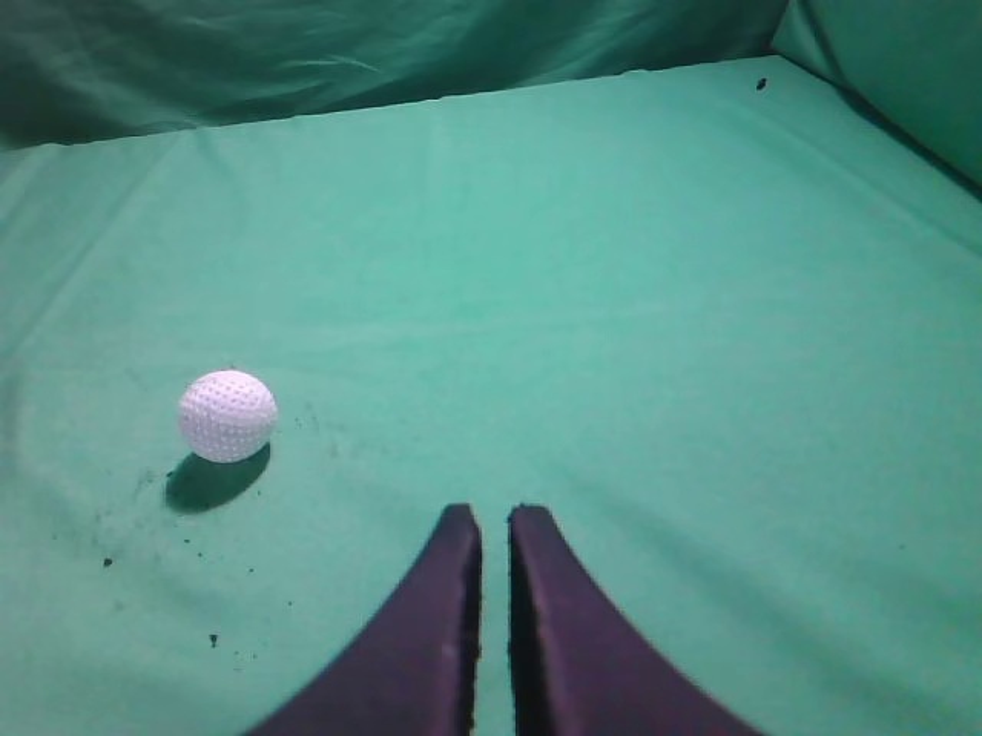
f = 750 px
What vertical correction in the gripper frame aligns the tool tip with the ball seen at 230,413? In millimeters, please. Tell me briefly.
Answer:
Move 74mm down.
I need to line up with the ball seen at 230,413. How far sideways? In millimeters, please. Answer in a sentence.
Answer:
Relative to the jaws, the side-to-side position of the ball seen at 230,413 is 97mm to the left.
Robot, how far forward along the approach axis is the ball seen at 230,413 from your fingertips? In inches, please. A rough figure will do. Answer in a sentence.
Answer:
In the gripper's forward direction, the gap from the tips to the ball seen at 230,413 measures 6in.
